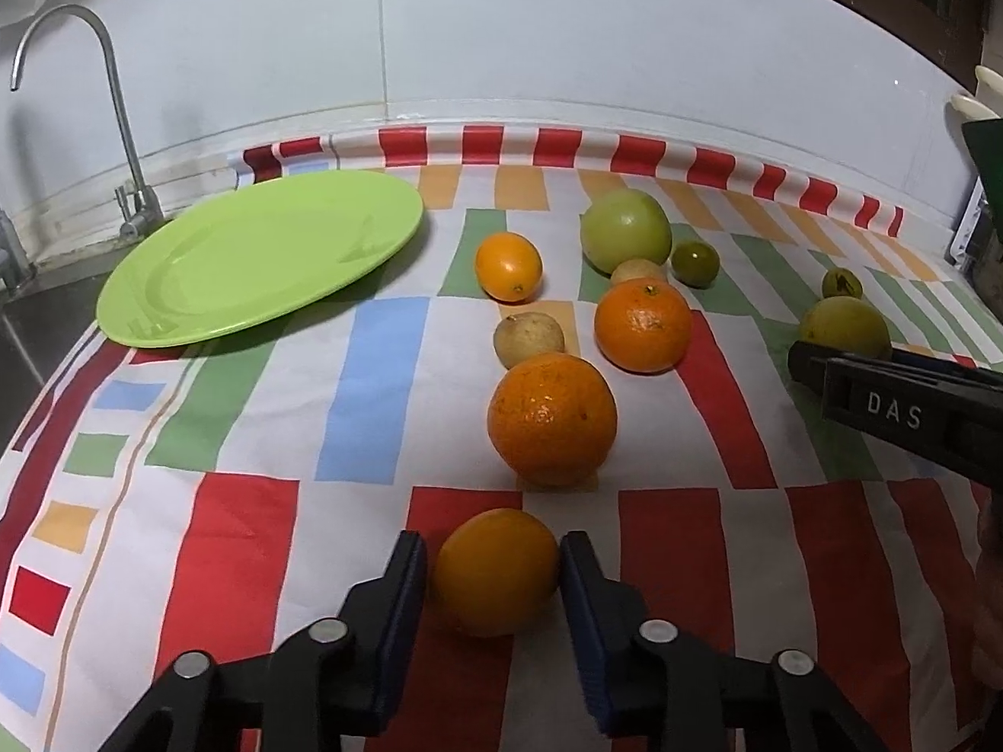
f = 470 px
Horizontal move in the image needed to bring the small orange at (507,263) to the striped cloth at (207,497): left.
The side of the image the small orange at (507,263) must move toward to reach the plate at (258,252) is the left.
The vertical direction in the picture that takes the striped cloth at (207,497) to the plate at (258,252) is up.
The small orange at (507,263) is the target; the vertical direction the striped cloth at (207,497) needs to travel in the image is up.
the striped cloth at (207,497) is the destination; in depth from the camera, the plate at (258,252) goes closer
